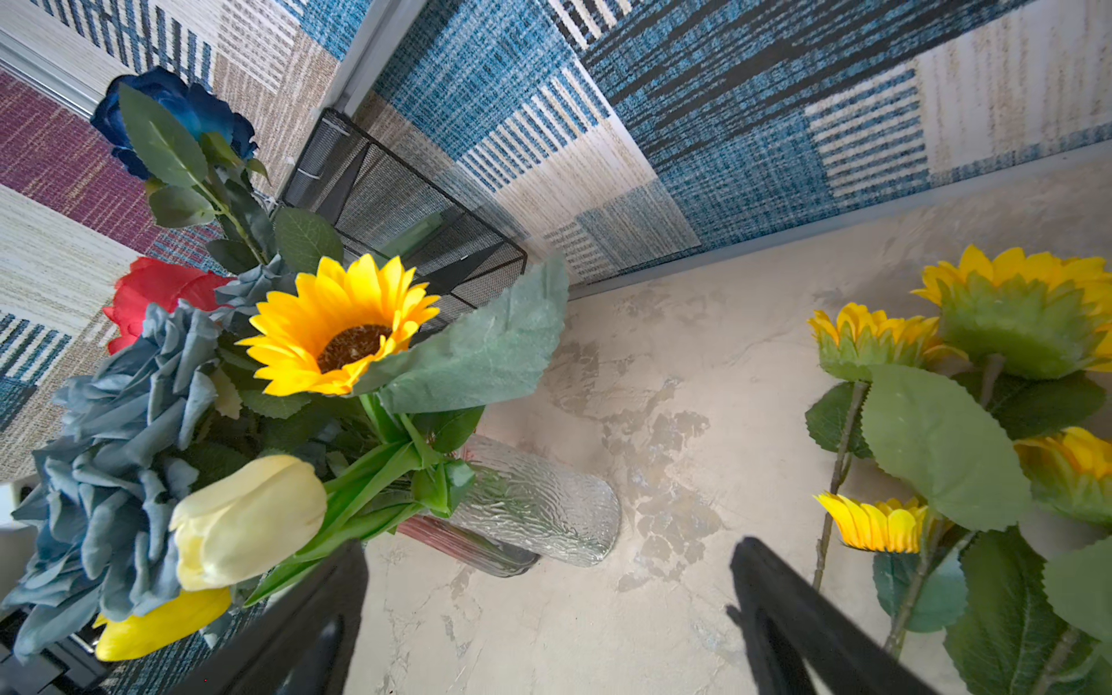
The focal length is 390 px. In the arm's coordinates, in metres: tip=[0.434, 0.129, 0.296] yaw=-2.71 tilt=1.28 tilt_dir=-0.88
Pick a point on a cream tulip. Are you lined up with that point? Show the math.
Cream tulip: pixel (249, 519)
Going straight down, the gripper lands at: (840, 660)
Error right in the image: about -0.096 m
Error up in the image: about 0.019 m
Image right, in the arm's axes = (cos(yaw), sin(yaw)) = (cos(-2.71), sin(-2.71)) = (-0.908, -0.418)
Image up, in the arm's axes = (-sin(yaw), cos(yaw)) = (0.418, -0.908)
Move = error right * image right + error up * image up = -0.096 * (-0.908, -0.418) + 0.019 * (0.418, -0.908) = (0.095, 0.023) m
New position = tip + move = (0.434, 0.129) + (0.095, 0.023) = (0.529, 0.152) m
Distance to move = sqrt(0.095^2 + 0.023^2) = 0.098 m
Lined up (within 0.02 m)? 0.098 >= 0.02, so no
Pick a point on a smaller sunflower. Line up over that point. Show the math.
Smaller sunflower: pixel (353, 317)
Going straight down, the gripper lands at: (840, 660)
Error right in the image: about -0.074 m
Error up in the image: about 0.093 m
Image right, in the arm's axes = (cos(yaw), sin(yaw)) = (cos(-2.71), sin(-2.71)) = (-0.908, -0.418)
Image up, in the arm's axes = (-sin(yaw), cos(yaw)) = (0.418, -0.908)
Move = error right * image right + error up * image up = -0.074 * (-0.908, -0.418) + 0.093 * (0.418, -0.908) = (0.106, -0.054) m
New position = tip + move = (0.434, 0.129) + (0.106, -0.054) = (0.540, 0.075) m
Distance to move = sqrt(0.106^2 + (-0.054)^2) = 0.119 m
Lined up before moving (within 0.02 m)? 0.119 >= 0.02, so no
